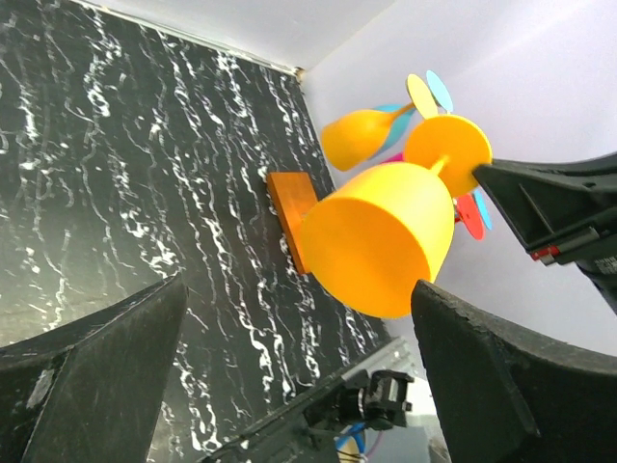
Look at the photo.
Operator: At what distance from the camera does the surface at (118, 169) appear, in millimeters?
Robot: 538mm
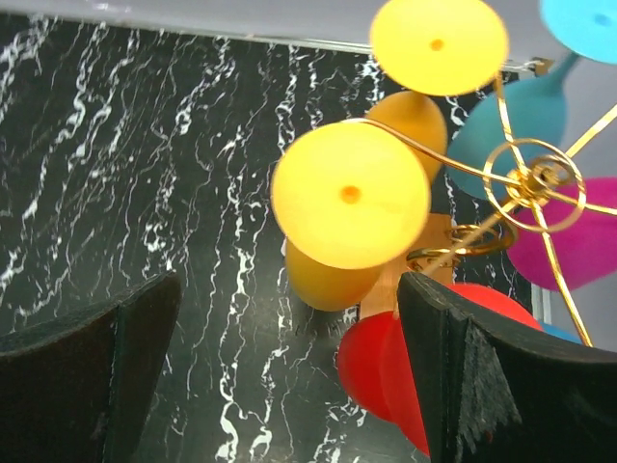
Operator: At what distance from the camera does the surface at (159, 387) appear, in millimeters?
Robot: 466mm
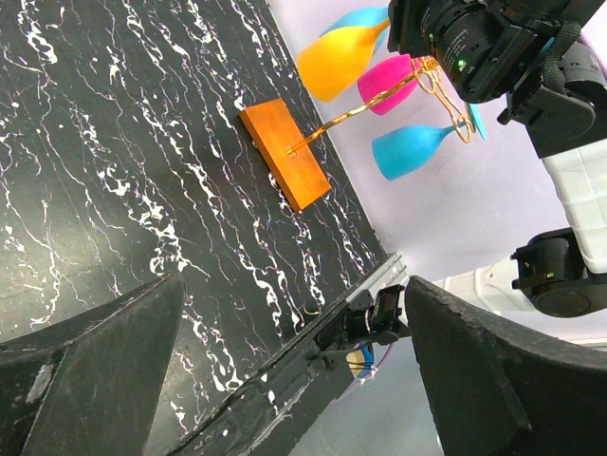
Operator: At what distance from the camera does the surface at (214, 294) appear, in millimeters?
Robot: 540mm
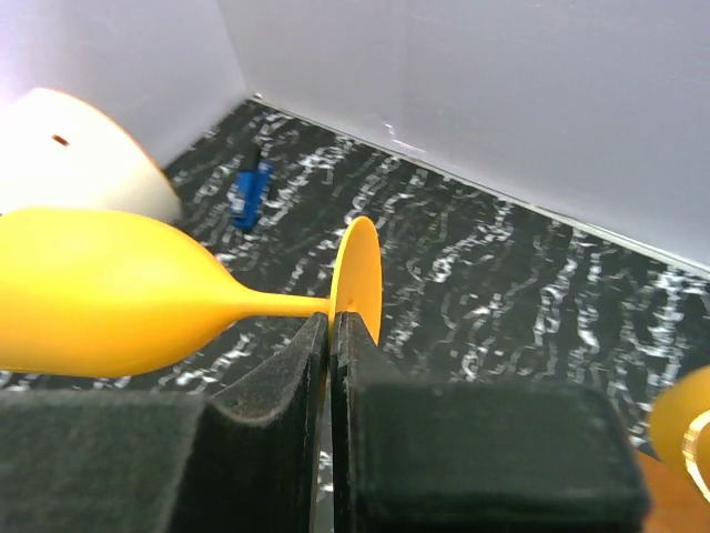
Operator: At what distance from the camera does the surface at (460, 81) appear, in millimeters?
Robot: 654mm
